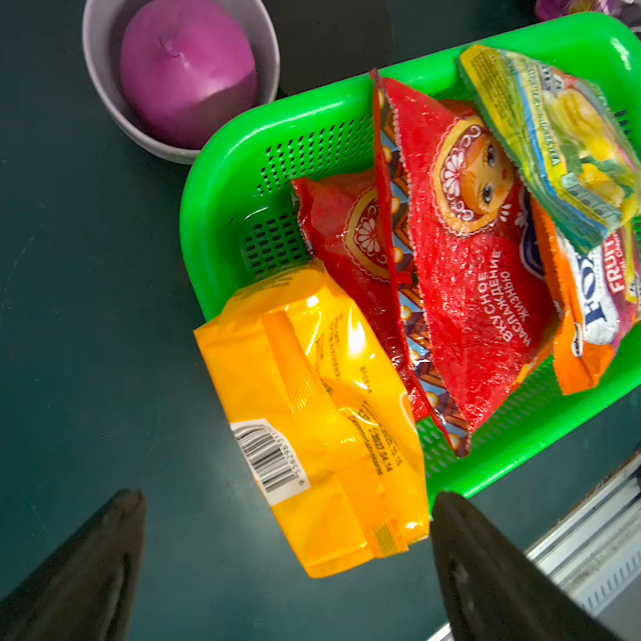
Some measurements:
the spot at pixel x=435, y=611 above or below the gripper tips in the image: below
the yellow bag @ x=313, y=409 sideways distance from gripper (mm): 11 to the right
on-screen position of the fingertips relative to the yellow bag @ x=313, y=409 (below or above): below
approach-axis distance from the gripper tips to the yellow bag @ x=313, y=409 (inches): 2.3
